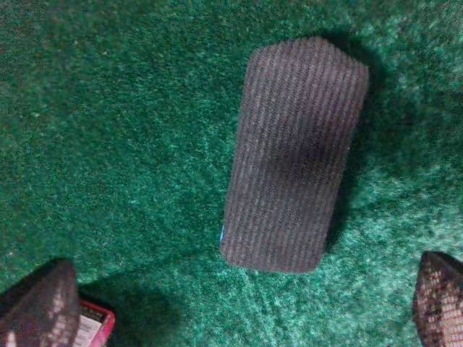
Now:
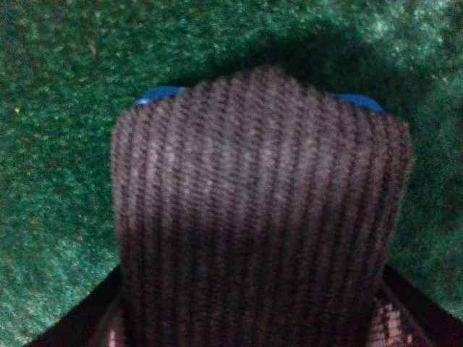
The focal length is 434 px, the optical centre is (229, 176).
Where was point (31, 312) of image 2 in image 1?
[185, 168]
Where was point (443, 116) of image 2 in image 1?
[398, 72]
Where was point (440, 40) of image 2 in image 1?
[396, 37]
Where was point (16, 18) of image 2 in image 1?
[218, 15]
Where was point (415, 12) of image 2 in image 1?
[386, 24]
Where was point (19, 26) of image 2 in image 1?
[218, 19]
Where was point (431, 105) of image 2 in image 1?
[393, 66]
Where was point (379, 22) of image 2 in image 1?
[370, 27]
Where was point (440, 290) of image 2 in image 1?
[399, 170]
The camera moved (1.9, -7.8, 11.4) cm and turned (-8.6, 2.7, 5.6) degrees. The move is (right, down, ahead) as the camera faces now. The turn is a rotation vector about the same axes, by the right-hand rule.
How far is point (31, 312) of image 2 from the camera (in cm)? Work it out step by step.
In image 1: (185, 168)
Lens distortion: small
With the camera's turn undone = (185, 168) rotated by (8.6, -2.7, -5.6) degrees = (160, 107)
Disparity in y = 107 - 312 = -205 px
Pixels from centre = 107 - 176 = -69 px
Depth = (focal length * move down - pixels from centre * move ahead) / disparity = (434 * (-7.8) - (-69) * 11.4) / (-205) = (-3385.2 - (-786.6)) / (-205) = -2598.6 / (-205) = 12.7 cm
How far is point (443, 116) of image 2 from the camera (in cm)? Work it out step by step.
In image 1: (398, 72)
Lens distortion: small
With the camera's turn undone = (398, 72) rotated by (8.6, -2.7, -5.6) degrees = (368, -13)
Disparity in y = -13 - 116 = -129 px
Pixels from centre = -13 - 176 = -189 px
Depth = (focal length * move down - pixels from centre * move ahead) / disparity = (434 * (-7.8) - (-189) * 11.4) / (-129) = (-3385.2 - (-2154.6)) / (-129) = -1230.6 / (-129) = 9.5 cm
